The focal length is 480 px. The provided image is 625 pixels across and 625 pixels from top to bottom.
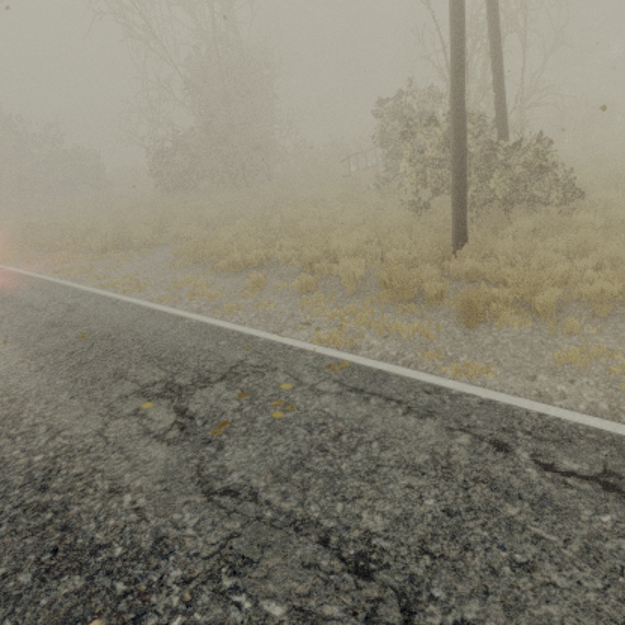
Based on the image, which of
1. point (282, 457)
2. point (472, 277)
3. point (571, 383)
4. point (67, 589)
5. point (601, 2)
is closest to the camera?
point (67, 589)

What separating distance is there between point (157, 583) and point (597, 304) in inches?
227

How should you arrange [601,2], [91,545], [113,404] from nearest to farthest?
[91,545]
[113,404]
[601,2]

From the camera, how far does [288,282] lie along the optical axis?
32.0 feet

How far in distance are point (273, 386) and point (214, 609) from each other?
8.91ft

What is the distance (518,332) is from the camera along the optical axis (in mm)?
6145

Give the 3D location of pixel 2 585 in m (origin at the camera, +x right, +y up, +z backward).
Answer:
(-2.21, -1.95, -3.71)

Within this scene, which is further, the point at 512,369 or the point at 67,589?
the point at 512,369

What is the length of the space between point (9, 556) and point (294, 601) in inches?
93.2

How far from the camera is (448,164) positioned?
1137 cm

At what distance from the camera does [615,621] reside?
2.56m

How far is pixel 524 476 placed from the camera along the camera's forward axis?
144 inches

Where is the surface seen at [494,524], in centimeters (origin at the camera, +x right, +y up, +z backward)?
(127, -147, -330)

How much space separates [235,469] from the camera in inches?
172

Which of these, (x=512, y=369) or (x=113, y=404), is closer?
(x=512, y=369)

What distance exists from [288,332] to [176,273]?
18.0ft

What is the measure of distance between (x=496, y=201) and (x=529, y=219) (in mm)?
836

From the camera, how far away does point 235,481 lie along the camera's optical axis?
13.9 feet

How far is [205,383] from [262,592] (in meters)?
3.14

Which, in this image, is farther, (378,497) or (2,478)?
(2,478)

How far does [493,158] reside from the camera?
10.2 m

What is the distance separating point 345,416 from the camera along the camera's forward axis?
484 centimetres
